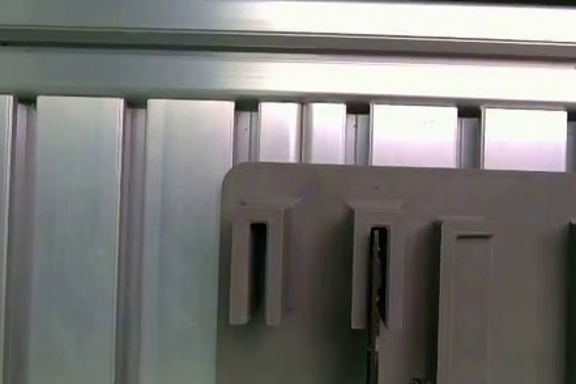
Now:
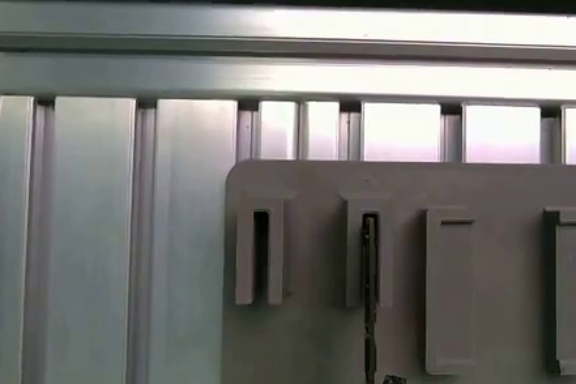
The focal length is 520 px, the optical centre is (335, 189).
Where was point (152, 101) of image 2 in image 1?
[142, 100]
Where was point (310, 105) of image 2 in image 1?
[314, 106]
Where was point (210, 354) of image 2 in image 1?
[204, 375]
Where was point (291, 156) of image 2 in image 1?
[293, 159]
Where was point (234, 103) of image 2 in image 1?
[231, 104]
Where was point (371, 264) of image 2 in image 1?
[380, 285]
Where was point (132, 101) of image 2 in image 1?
[120, 100]
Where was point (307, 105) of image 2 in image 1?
[311, 106]
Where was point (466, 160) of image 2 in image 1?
[485, 166]
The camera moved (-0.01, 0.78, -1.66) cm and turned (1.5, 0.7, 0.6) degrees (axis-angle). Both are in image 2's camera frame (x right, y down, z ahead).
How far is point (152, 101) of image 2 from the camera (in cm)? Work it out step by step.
In image 1: (142, 100)
Lens distortion: small
Corrected for the turn = (142, 100) rotated by (-1.5, -0.7, -0.6) degrees = (135, 116)
Disparity in x = 135 - 152 = -17 px
Pixels from centre = 135 - 335 = -200 px
Depth = (focal length · move right - pixels from centre · move ahead) / disparity = (520 · (-0.01) - (-200) · (-1.66)) / (-17) = (-5.2 - 332) / (-17) = -337.2 / (-17) = 19.8 cm
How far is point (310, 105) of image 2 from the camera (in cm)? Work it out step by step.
In image 1: (314, 106)
Lens distortion: small
Corrected for the turn = (314, 106) rotated by (-1.5, -0.7, -0.6) degrees = (307, 120)
Disparity in y = 120 - 105 = 15 px
Pixels from centre = 120 - 189 = -69 px
Depth = (focal length · move down - pixels from centre · move ahead) / disparity = (520 · 0.78 - (-69) · (-1.66)) / 15 = (405.6 - 114.54) / 15 = 291.06 / 15 = 19.4 cm
